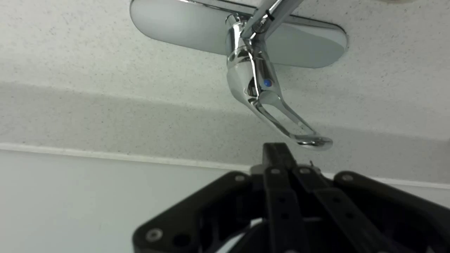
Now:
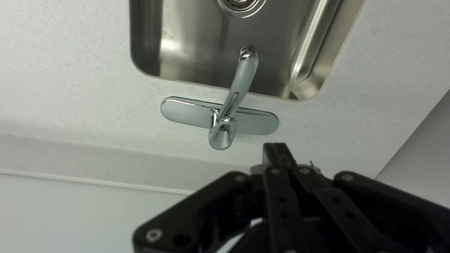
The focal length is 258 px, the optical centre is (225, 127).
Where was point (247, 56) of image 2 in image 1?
out of view
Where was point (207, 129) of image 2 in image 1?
[221, 56]
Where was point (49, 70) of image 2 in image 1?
out of view
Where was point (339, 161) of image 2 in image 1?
[417, 111]
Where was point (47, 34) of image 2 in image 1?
out of view
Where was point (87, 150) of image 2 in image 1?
[10, 92]
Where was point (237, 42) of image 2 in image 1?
out of view
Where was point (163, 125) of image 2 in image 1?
[140, 49]
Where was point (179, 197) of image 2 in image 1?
[174, 171]
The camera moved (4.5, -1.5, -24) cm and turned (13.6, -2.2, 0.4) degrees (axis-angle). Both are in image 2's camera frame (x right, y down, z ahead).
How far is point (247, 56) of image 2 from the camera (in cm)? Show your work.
In image 1: out of view, so can't triangulate
Depth by eye ≈ 32.6 cm
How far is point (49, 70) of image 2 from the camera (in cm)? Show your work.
In image 1: out of view, so can't triangulate
Depth by eye ≈ 50.1 cm
